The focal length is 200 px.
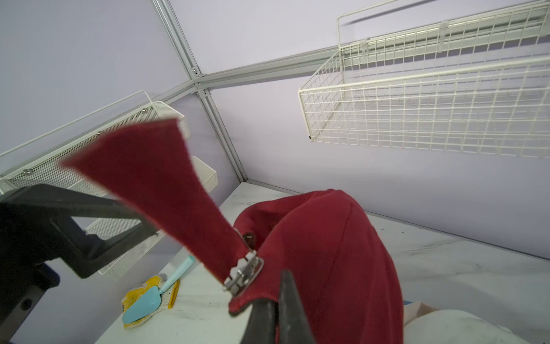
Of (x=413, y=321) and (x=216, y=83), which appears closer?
(x=413, y=321)

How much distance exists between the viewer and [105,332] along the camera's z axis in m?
0.52

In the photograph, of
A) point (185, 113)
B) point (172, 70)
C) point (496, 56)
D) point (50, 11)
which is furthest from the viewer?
point (185, 113)

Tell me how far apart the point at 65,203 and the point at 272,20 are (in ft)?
1.42

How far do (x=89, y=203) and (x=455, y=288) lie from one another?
1.795ft

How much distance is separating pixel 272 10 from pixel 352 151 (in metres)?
0.33

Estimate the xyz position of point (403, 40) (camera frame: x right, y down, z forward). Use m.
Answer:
(0.189, -0.180, 0.290)

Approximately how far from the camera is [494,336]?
0.25 m

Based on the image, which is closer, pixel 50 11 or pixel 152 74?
pixel 50 11

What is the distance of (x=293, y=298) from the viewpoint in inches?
2.96

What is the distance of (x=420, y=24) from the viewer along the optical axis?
281mm

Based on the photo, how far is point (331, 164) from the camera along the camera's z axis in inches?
21.65

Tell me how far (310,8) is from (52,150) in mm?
597

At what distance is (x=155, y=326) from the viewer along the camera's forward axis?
49.6 cm

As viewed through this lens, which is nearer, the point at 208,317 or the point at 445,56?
the point at 445,56

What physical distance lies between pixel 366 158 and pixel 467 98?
205 mm

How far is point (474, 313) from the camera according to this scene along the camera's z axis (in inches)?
13.56

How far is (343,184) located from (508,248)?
337mm

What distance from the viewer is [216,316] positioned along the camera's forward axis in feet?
1.54

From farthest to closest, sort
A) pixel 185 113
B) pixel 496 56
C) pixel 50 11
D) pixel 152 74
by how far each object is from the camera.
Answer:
pixel 185 113 > pixel 152 74 > pixel 50 11 > pixel 496 56

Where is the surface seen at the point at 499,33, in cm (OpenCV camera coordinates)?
(27.1, -15.5, 23.7)

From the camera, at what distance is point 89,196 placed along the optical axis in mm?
126

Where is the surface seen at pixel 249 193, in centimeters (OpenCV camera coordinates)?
(-9.7, 7.5, 77.2)
